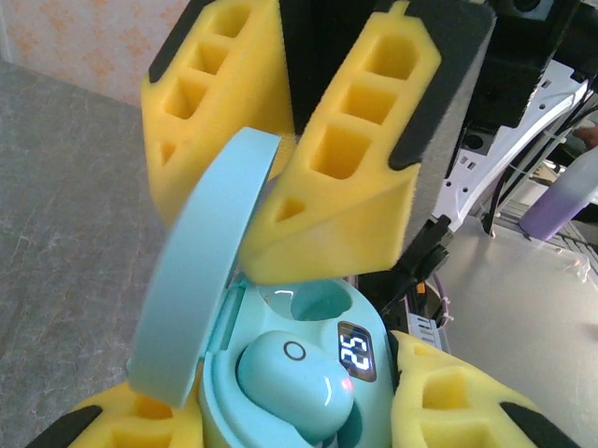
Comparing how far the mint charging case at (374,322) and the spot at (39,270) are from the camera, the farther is the spot at (39,270).
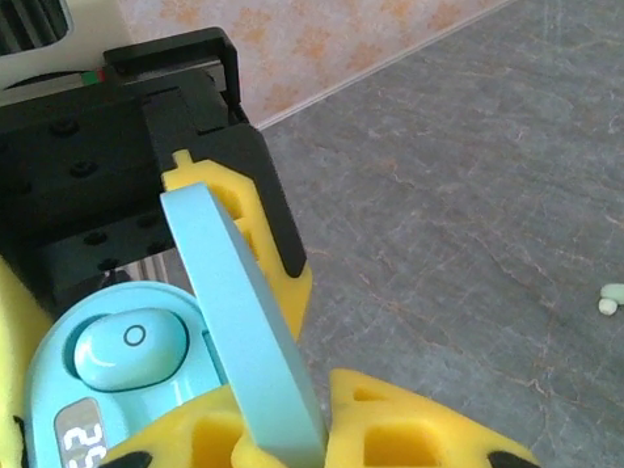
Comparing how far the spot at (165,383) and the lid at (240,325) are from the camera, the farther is the spot at (165,383).
